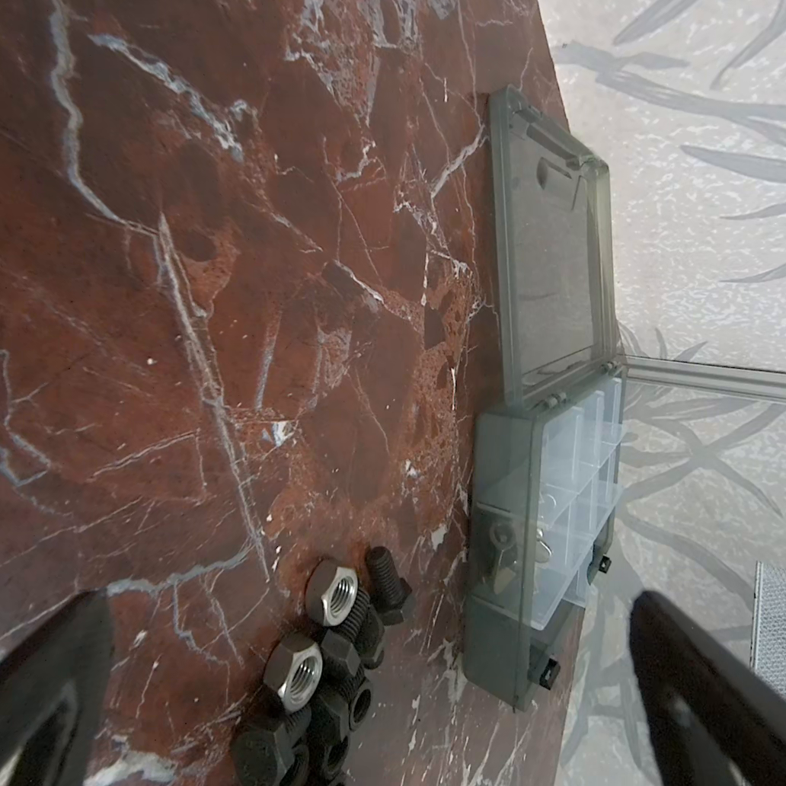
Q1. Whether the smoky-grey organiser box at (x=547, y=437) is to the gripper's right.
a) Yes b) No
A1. a

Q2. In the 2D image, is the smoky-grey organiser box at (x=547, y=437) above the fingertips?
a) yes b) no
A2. a

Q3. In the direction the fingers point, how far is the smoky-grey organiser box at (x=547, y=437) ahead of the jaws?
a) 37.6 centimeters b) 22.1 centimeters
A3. b

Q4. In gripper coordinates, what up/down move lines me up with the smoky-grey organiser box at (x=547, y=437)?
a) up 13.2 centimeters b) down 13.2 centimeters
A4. b

